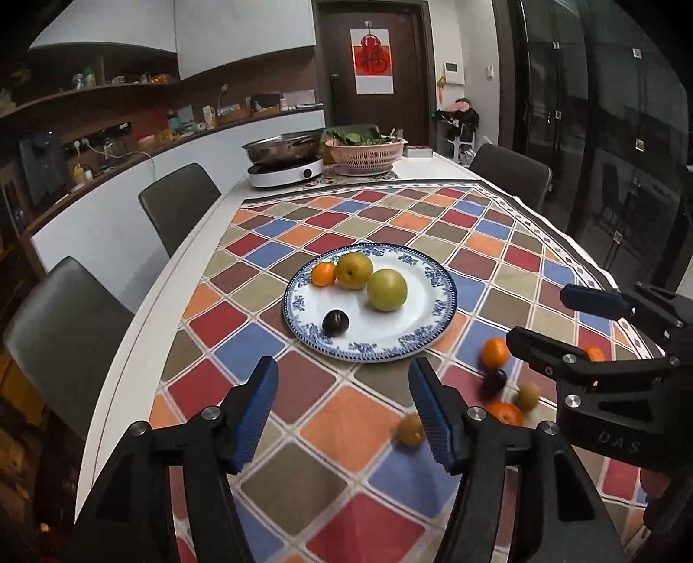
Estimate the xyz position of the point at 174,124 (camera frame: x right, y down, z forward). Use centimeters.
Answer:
(-141.0, -141.7, 154.4)

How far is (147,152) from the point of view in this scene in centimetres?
92.2

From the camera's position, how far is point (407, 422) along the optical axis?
192mm

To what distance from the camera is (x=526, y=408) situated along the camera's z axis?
7.41 inches

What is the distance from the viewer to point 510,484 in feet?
0.49

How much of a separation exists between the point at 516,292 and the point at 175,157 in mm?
1650

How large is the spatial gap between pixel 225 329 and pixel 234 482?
0.20 m

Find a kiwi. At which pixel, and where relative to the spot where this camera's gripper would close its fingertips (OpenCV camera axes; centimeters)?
[528, 396], offset (17.0, 5.9, 5.8)

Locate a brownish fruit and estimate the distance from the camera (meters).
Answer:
[410, 429], 0.186 meters

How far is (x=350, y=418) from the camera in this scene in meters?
0.22

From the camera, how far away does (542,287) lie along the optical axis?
325 millimetres

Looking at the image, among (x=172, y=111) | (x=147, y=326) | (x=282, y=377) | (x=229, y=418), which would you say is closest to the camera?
(x=229, y=418)

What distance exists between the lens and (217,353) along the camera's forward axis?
29.0 centimetres

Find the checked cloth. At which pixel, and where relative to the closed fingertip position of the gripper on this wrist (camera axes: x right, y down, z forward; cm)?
(377, 225), offset (6.4, -16.6, 36.5)

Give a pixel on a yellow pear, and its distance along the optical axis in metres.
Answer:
[354, 270], 0.326 metres

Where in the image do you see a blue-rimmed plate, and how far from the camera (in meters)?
(427, 323), 0.286 meters

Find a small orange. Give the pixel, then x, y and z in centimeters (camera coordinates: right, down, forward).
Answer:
[322,273], at (-2.7, -2.7, 34.7)

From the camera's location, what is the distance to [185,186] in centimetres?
77.5

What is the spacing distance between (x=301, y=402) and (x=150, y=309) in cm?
32.8

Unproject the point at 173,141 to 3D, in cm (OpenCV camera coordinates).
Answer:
(-109.6, -98.1, 124.1)

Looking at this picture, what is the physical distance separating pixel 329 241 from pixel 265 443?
0.35 metres

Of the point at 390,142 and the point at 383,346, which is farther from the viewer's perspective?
the point at 390,142

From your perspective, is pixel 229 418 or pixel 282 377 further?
pixel 282 377
